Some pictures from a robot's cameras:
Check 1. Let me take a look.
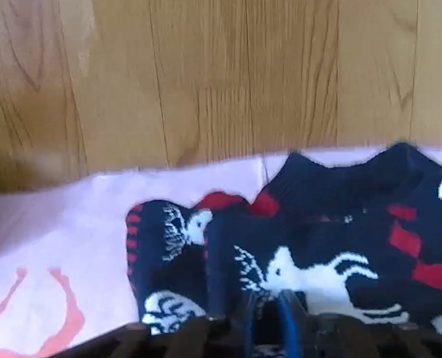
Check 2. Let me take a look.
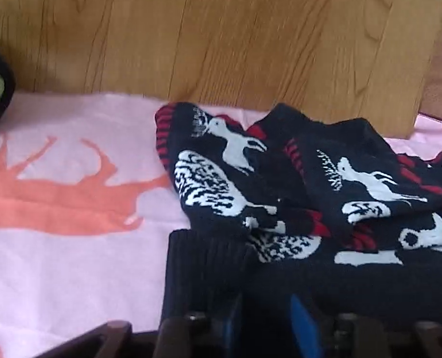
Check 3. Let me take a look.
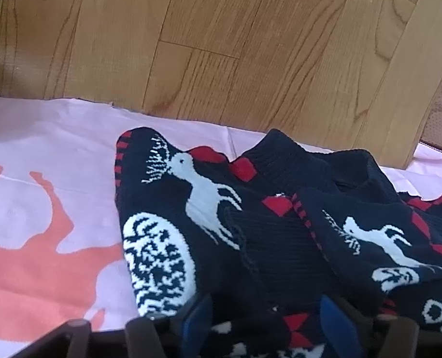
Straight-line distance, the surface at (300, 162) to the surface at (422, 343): 23.8 cm.
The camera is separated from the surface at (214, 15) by 35.7 cm.
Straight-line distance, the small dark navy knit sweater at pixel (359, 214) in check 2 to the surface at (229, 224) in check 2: 8.4 cm.
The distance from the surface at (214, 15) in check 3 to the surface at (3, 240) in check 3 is 29.4 cm.
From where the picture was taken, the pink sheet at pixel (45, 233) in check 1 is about 28.0 cm away.
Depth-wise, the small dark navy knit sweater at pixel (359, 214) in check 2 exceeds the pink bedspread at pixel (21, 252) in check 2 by 4.4 cm.
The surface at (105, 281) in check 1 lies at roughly 22.1 cm from the camera.
